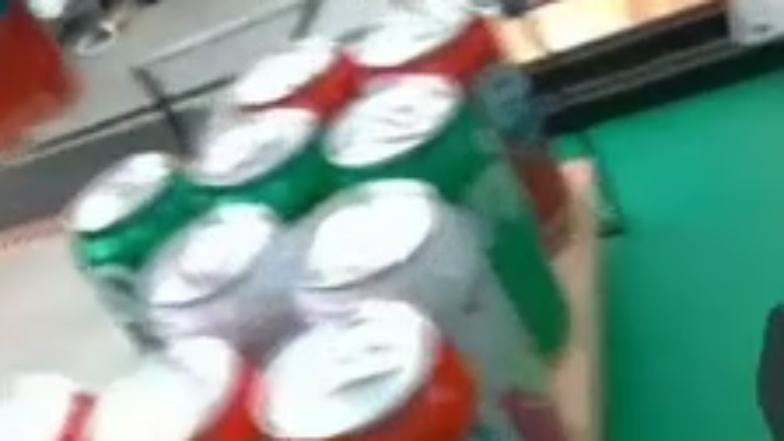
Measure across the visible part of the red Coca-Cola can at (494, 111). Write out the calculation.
Physical size ≈ 10.2 cm
Edge pixels: (390, 16), (561, 172)
Size in the image = √((561 − 390)² + (172 − 16)²) = 231 px
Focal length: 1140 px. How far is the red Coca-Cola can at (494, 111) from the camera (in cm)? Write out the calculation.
Distance = focal length × physical size / size in the image = 1140 × 10.2 / 231 = 50.3 cm
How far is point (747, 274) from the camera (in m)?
0.51
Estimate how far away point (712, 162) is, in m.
0.59
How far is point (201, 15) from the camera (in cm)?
387.7
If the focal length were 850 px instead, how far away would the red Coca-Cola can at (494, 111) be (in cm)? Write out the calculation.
Distance = focal length × physical size / size in the image = 850 × 10.2 / 231 = 37.5 cm
